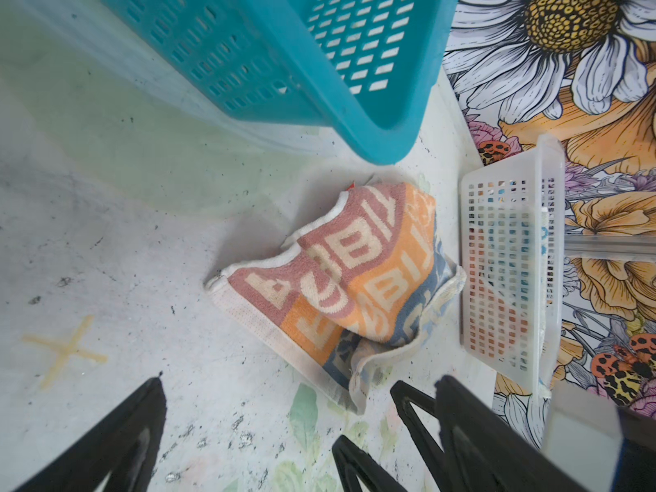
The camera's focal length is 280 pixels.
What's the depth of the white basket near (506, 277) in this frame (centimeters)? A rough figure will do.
42 centimeters
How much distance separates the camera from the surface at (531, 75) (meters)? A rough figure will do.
0.43 meters
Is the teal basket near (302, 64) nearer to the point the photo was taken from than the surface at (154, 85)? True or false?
True
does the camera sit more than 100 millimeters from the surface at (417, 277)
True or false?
True
